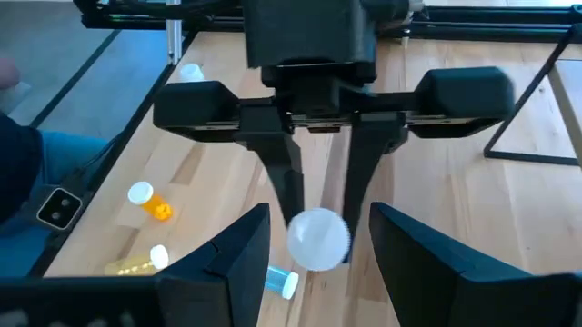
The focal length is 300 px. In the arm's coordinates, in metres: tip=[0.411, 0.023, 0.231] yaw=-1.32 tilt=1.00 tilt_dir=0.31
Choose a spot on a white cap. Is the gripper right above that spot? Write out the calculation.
White cap: pixel (140, 193)
Where the gripper would land: (325, 220)
Gap right in the picture ≈ -0.204 m
Gap up in the picture ≈ 0.116 m
Picture right, in the arm's axes = (cos(yaw), sin(yaw)) = (cos(-1.32), sin(-1.32)) = (0.248, -0.969)
Picture up, in the arm's axes = (-sin(yaw), cos(yaw)) = (0.969, 0.248)
Move = gap right * picture right + gap up * picture up = -0.204 * (0.248, -0.969) + 0.116 * (0.969, 0.248) = (0.062, 0.226) m
Goal = tip + move = (0.411, 0.023) + (0.062, 0.226) = (0.473, 0.249) m
Distance to move = sqrt(0.062^2 + 0.226^2) = 0.234 m
Lined up (within 0.02 m)? 0.234 >= 0.02, so no
